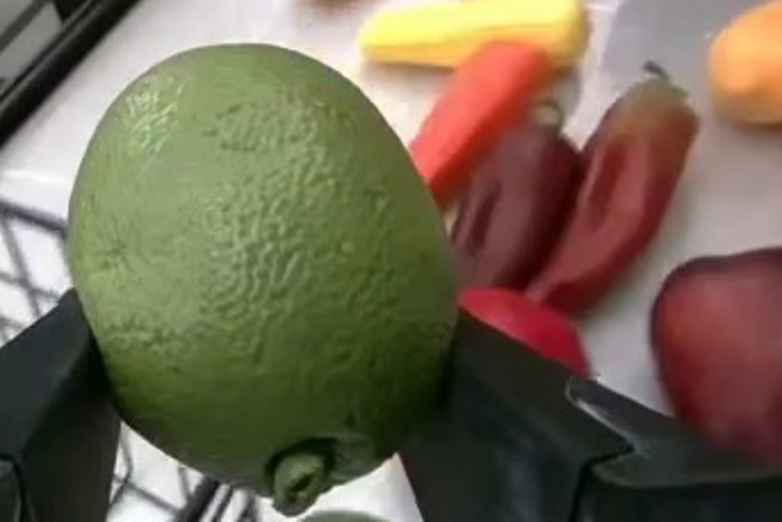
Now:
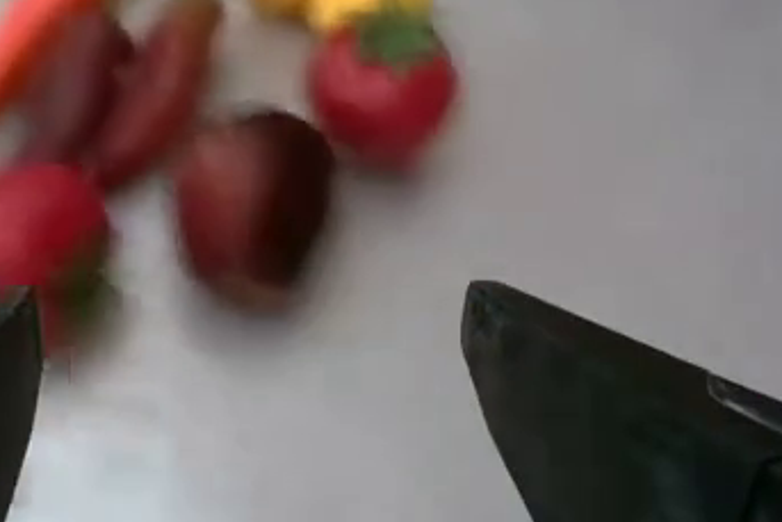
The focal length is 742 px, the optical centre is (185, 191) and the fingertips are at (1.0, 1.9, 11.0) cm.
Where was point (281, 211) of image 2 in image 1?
out of view
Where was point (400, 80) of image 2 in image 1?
out of view
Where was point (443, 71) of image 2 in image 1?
out of view
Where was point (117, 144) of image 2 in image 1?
[572, 268]
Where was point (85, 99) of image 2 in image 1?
[531, 219]
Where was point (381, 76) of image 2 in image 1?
out of view
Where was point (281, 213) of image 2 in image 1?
out of view
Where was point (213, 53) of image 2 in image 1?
[685, 170]
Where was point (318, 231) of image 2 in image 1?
out of view
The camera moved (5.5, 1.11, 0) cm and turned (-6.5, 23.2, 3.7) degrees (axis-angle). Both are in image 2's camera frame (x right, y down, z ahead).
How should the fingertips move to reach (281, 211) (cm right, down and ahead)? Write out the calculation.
In image 1: out of view, so can't triangulate
Depth ≈ 27.0 cm
Right of the camera = (x - centre x) * depth / focal length = (281 - 185) * 27.0 / 742 = 3.5 cm
Down from the camera = (y - centre y) * depth / focal length = (211 - 191) * 27.0 / 742 = 0.7 cm
Offset = (right, down, depth) - fingertips = (3.5, 0.7, 27.0) - (1.0, 1.9, 11.0) = (2.5, -1.2, 16.0) cm
Would the fingertips close on that exact spot? no
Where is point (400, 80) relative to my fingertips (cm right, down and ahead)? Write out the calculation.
In image 1: out of view, so can't triangulate
Depth ≈ 30.1 cm
Right of the camera = (x - centre x) * depth / focal length = (400 - 185) * 30.1 / 742 = 8.7 cm
Down from the camera = (y - centre y) * depth / focal length = (80 - 191) * 30.1 / 742 = -4.5 cm
Offset = (right, down, depth) - fingertips = (8.7, -4.5, 30.1) - (1.0, 1.9, 11.0) = (7.7, -6.4, 19.1) cm
Would the fingertips close on that exact spot? no
